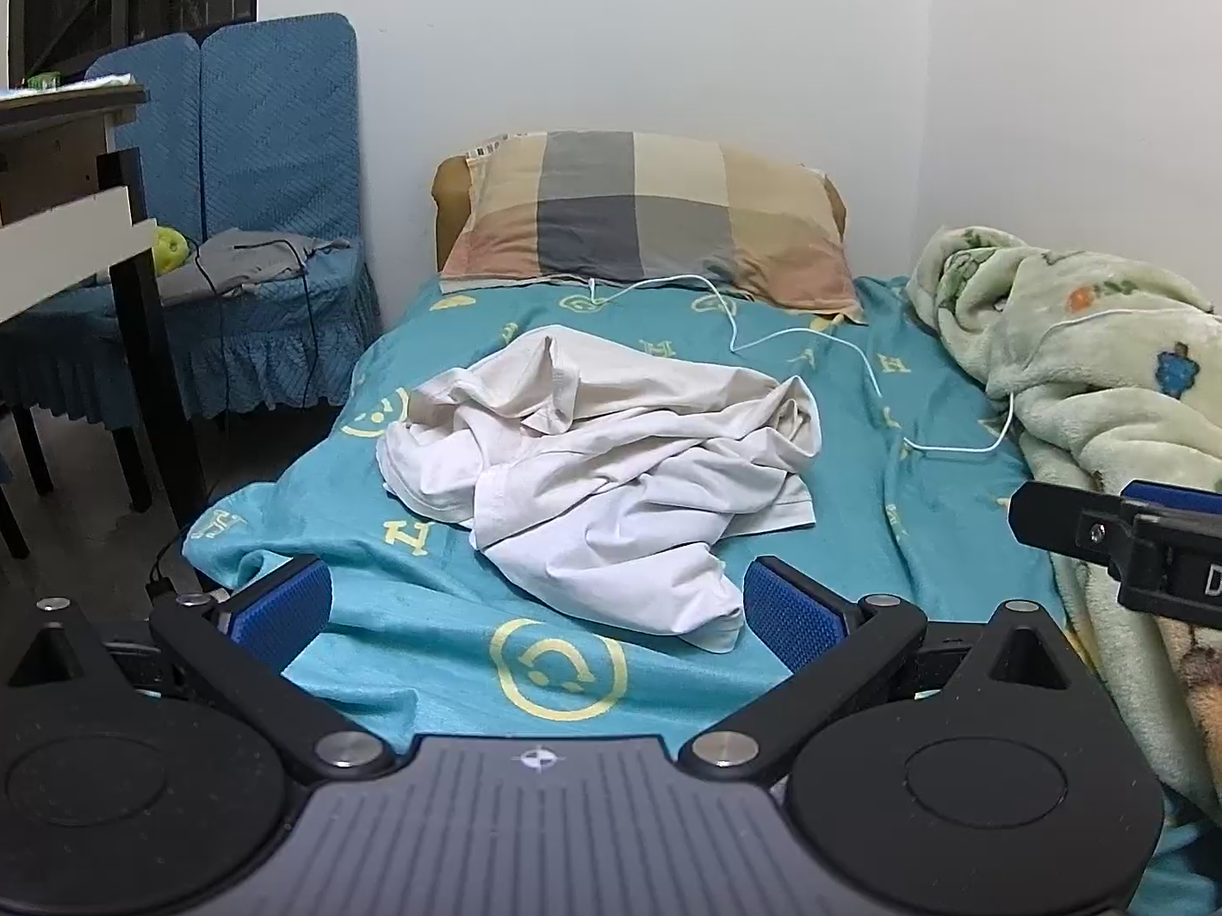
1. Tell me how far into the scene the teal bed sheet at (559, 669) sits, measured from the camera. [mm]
324 mm
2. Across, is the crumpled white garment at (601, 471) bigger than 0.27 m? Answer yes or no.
yes
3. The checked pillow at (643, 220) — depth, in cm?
107 cm
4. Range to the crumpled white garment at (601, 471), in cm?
44 cm
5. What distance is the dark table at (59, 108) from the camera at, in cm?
49 cm
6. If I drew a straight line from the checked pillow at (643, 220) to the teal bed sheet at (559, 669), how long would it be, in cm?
89 cm
